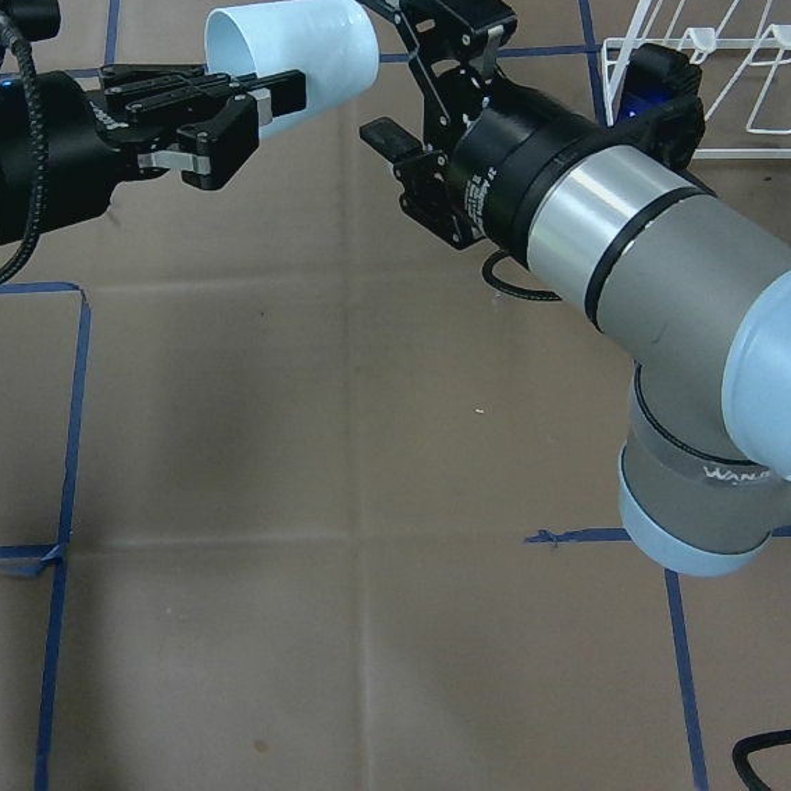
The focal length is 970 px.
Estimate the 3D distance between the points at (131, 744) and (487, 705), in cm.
27.0
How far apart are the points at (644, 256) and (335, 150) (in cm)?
57.1
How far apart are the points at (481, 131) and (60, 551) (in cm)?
53.2
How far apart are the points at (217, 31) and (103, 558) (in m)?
0.446
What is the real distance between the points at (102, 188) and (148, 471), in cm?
41.4
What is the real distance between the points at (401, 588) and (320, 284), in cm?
27.6
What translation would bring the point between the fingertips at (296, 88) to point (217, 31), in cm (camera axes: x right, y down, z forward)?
-4.8, -4.0, 3.1
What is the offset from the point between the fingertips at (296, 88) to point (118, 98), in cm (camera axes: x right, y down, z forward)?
-8.8, 1.5, -5.0
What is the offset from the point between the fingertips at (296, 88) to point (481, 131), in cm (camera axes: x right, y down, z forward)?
9.1, 3.7, -8.1
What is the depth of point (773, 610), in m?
0.748
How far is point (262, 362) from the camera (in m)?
0.859
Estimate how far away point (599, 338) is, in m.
0.845
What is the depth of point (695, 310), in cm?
37.9
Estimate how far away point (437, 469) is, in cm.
80.7
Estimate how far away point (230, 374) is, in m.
0.855
